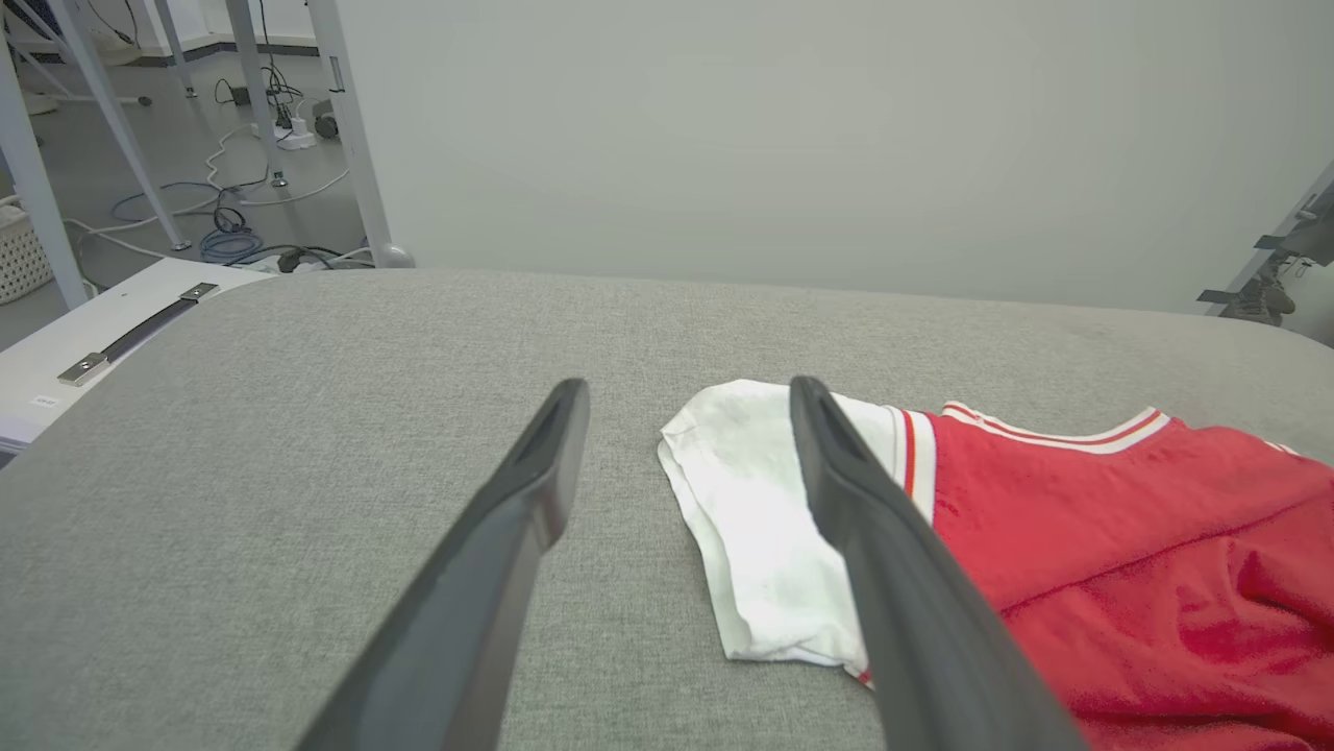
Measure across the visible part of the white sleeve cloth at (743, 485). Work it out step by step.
True span ≈ 12.2 cm
Opposite edges: (712, 387), (798, 659)
Span in the image = √((798 - 712)² + (659 - 387)²) = 285 px
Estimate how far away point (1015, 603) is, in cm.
19.7
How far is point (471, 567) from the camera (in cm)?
6.6
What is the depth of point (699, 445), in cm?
25.2
